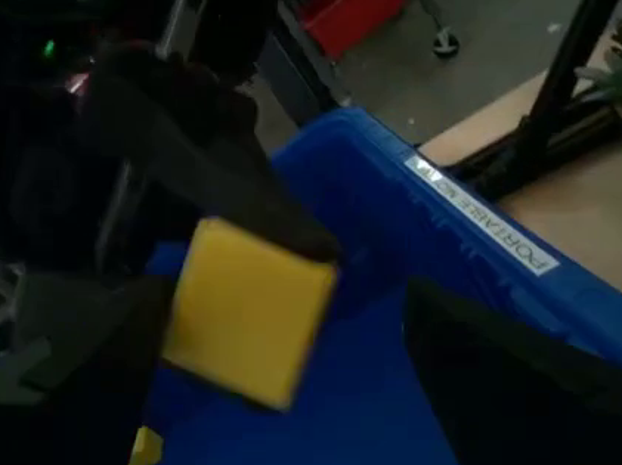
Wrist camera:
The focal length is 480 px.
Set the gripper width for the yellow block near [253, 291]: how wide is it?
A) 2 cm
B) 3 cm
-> B
